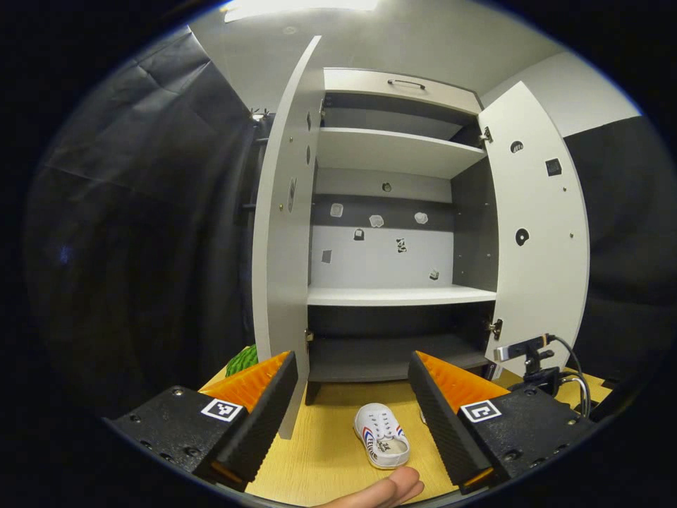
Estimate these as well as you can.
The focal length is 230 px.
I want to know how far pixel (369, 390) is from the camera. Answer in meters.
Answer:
0.488 meters
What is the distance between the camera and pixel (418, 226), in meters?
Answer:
0.693 meters
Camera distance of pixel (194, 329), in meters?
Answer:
0.678 meters
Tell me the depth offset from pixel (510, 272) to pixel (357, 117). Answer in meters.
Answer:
0.215 meters
